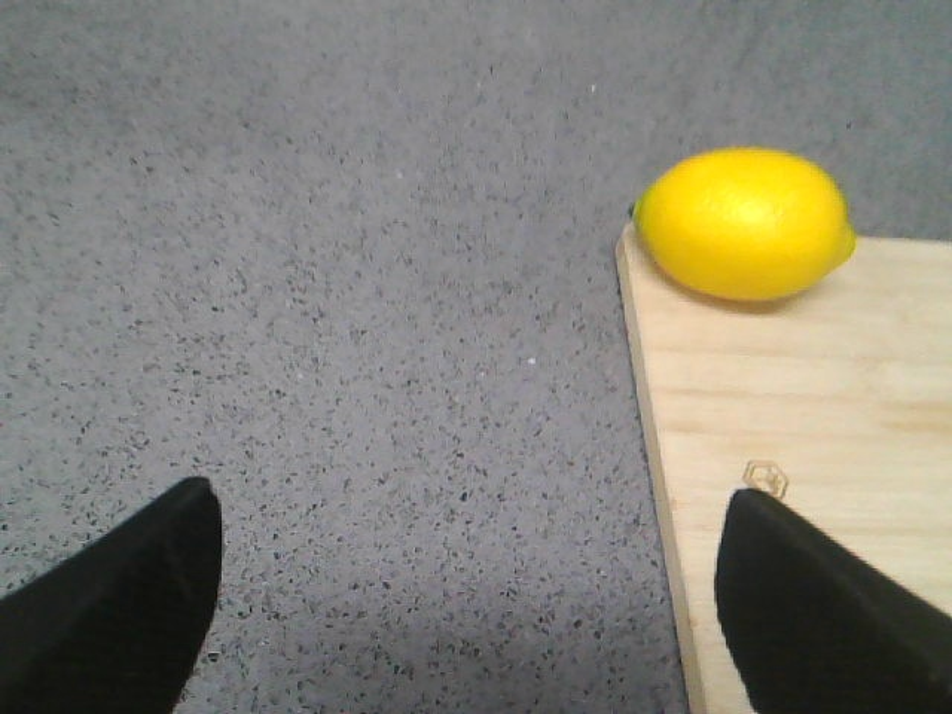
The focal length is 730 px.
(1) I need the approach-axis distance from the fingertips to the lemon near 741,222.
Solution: 19.3 centimeters.
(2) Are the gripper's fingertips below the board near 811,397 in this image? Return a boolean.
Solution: True.
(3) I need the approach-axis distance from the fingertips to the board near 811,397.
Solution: 18.5 centimeters.
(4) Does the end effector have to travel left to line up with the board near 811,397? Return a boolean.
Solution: False
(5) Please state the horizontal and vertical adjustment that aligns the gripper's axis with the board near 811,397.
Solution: Right 14.6 centimeters, down 6.7 centimeters.
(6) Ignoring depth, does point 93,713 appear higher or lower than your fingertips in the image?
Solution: Lower.
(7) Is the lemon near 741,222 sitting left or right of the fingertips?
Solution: Right.
